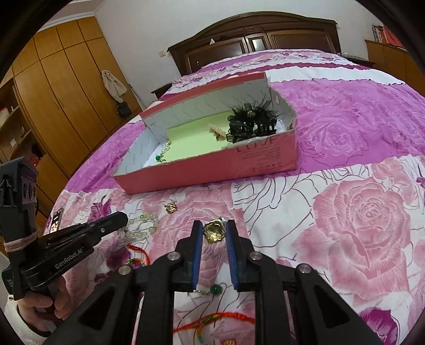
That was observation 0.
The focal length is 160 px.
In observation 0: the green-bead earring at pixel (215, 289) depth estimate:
11.4 cm.
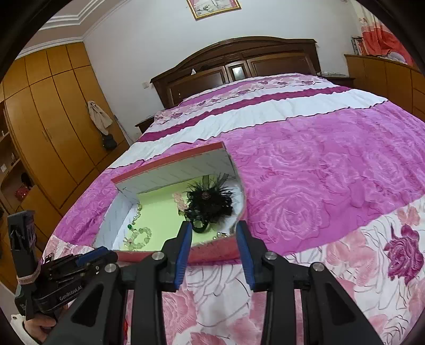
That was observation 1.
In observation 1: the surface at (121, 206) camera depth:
33.9 cm.
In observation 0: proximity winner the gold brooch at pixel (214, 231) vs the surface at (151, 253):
The gold brooch at pixel (214, 231).
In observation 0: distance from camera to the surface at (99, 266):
16.2 cm.
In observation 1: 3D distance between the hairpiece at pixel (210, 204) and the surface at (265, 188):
9.4 cm.
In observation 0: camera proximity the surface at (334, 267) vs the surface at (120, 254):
The surface at (334, 267).
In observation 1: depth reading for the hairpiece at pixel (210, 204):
23.0 cm.
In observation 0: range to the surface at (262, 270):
6.5 cm.
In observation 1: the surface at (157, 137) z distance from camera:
87.3 cm.
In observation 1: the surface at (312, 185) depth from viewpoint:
21.6 cm.
